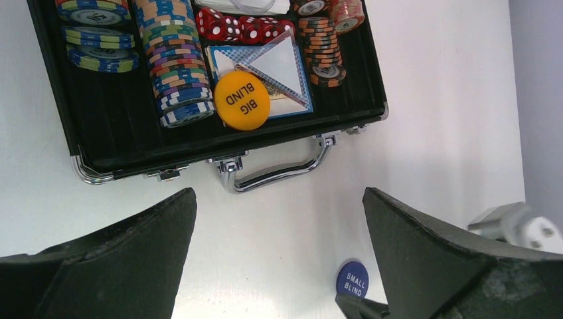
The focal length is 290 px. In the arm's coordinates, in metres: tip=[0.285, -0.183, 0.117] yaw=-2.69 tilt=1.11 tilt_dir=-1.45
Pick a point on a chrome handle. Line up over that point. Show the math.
Chrome handle: at (229, 165)
Where the gripper would land: (209, 196)
Gap right in the picture ≈ 0.006 m
Gap up in the picture ≈ 0.024 m
Picture right, in the arm's axes = (cos(yaw), sin(yaw)) = (cos(-2.69), sin(-2.69)) = (-0.900, -0.436)
Picture up, in the arm's axes = (-sin(yaw), cos(yaw)) = (0.436, -0.900)
Move = gap right × picture right + gap up × picture up = 0.006 × (-0.900, -0.436) + 0.024 × (0.436, -0.900) = (0.005, -0.024) m
Goal = tip + move = (0.285, -0.183) + (0.005, -0.024) = (0.290, -0.207) m
Distance to move = √(0.005² + (-0.024)²) = 0.025 m
Lined up to begin with (within 0.02 m)? 0.025 ≥ 0.02, so no
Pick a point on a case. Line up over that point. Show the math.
Case: at (122, 146)
Where the gripper would land: (209, 196)
Gap right in the picture ≈ -0.068 m
Gap up in the picture ≈ 0.034 m
Picture right, in the arm's axes = (cos(yaw), sin(yaw)) = (cos(-2.69), sin(-2.69)) = (-0.900, -0.436)
Picture up, in the arm's axes = (-sin(yaw), cos(yaw)) = (0.436, -0.900)
Move = gap right × picture right + gap up × picture up = -0.068 × (-0.900, -0.436) + 0.034 × (0.436, -0.900) = (0.076, -0.001) m
Goal = tip + move = (0.285, -0.183) + (0.076, -0.001) = (0.361, -0.184) m
Distance to move = √(0.076² + (-0.001)²) = 0.076 m
Lined up to begin with (within 0.02 m)? 0.076 ≥ 0.02, so no
